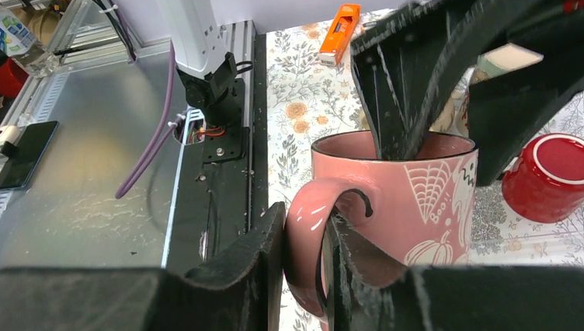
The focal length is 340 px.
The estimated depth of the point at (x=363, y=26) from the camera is 67.4 centimeters.
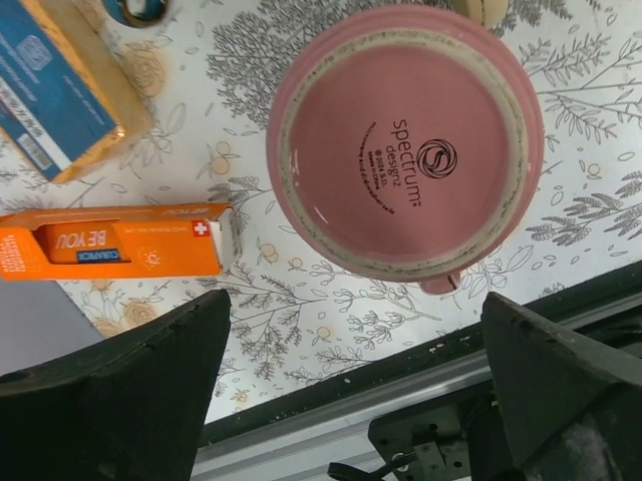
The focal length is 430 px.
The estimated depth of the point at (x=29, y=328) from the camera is 36.0 centimeters.
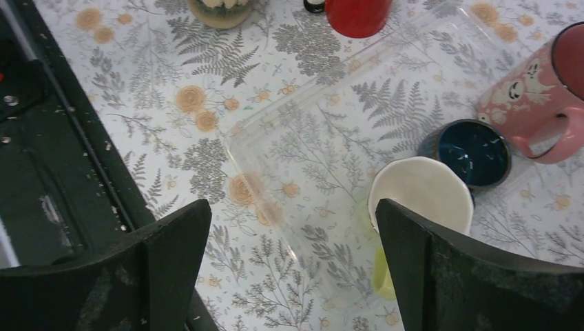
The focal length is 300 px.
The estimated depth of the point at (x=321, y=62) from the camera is 40.6 centimeters.
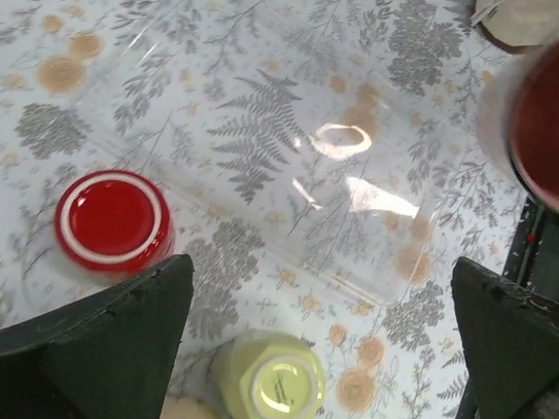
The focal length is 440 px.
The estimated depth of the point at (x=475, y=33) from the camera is 58.8 centimeters.
